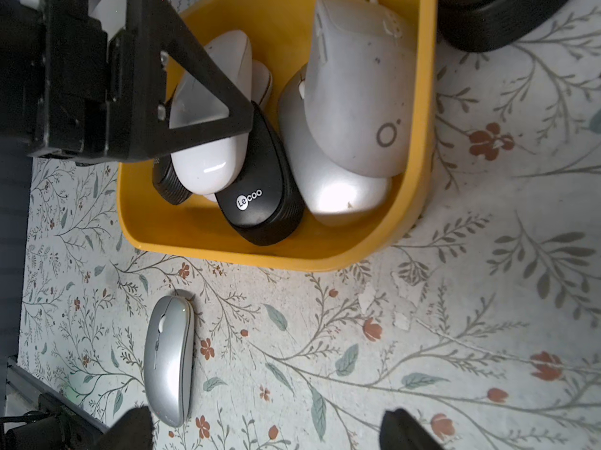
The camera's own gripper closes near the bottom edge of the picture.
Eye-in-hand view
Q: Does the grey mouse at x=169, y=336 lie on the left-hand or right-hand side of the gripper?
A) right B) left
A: B)
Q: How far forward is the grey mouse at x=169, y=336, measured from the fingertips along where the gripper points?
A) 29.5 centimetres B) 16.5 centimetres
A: B)
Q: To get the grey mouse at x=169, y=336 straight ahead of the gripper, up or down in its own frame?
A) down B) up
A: A)
